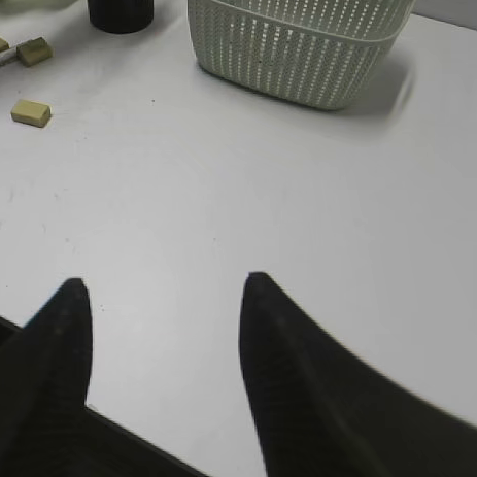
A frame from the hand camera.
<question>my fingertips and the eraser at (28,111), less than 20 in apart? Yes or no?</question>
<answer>Yes.</answer>
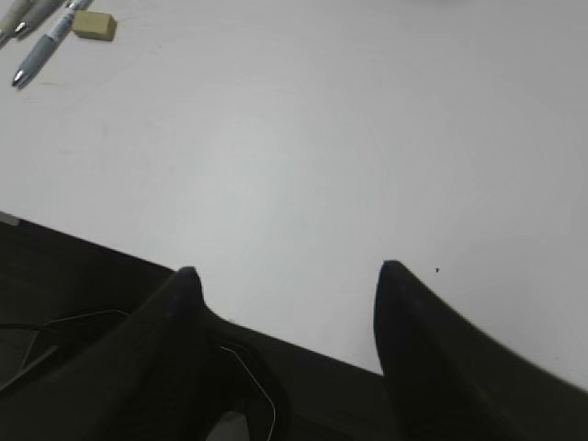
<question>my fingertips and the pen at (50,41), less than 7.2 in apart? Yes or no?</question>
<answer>No.</answer>
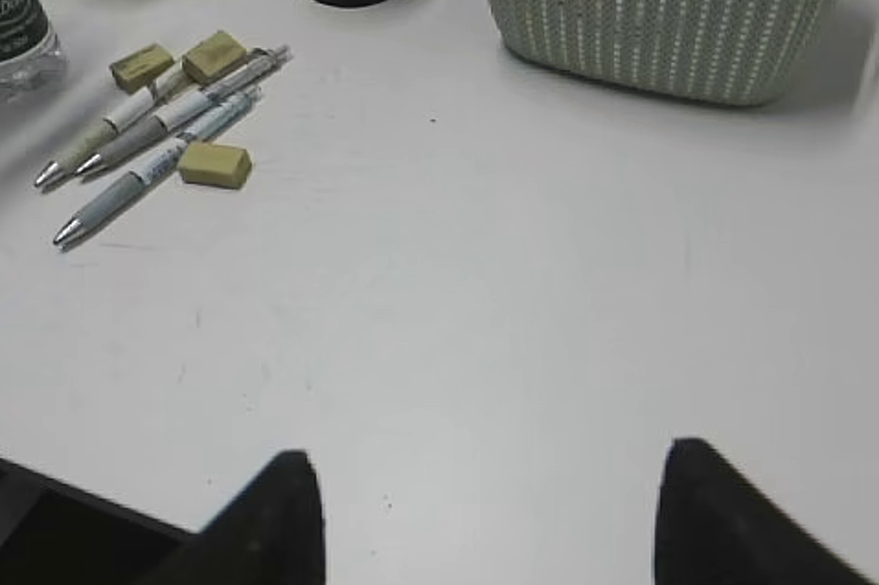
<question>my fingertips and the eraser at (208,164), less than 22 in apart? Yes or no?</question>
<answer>Yes.</answer>
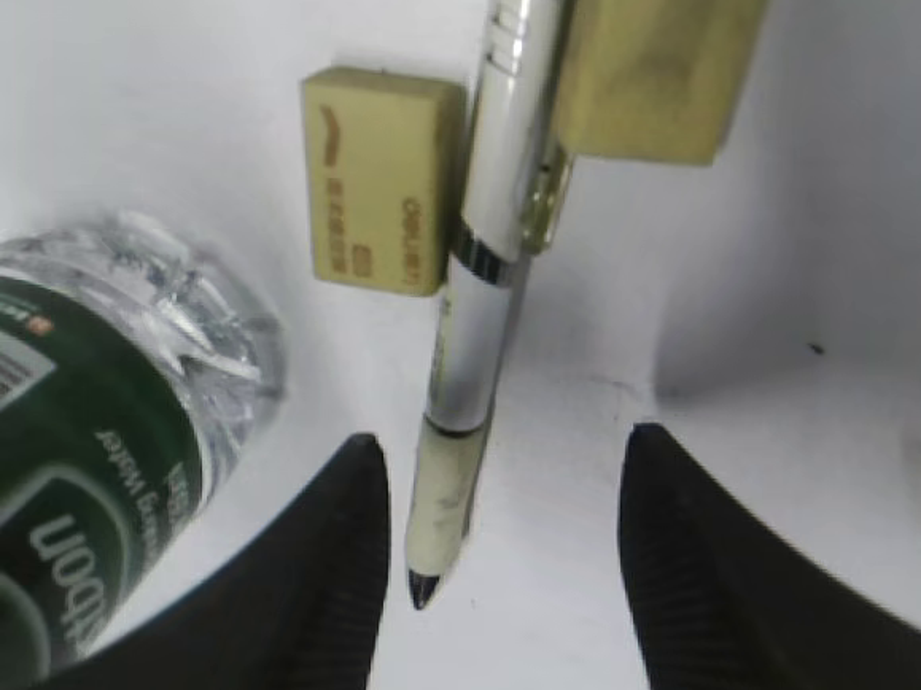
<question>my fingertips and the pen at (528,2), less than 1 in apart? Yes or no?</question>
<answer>No.</answer>
